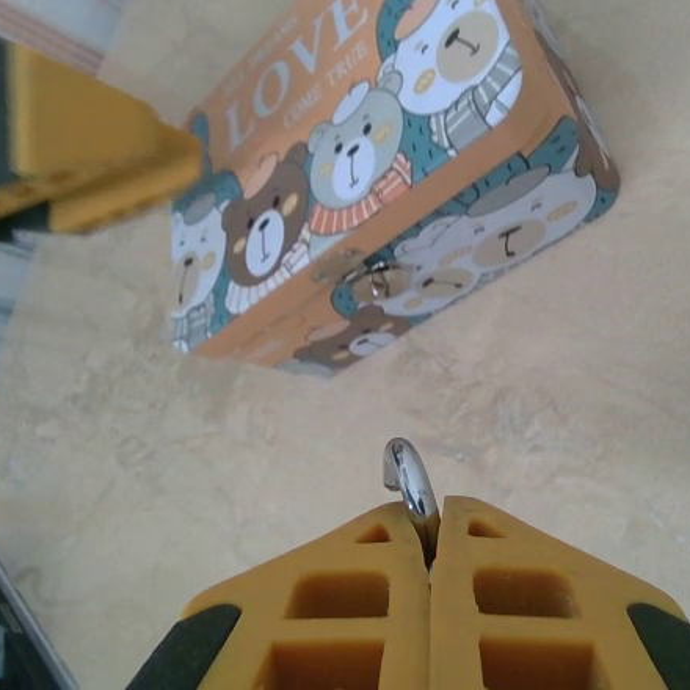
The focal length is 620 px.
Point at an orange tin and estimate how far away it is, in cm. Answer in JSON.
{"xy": [405, 145], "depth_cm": 18.7}
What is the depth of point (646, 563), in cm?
18.2
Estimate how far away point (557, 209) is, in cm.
21.2
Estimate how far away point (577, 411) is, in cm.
20.9
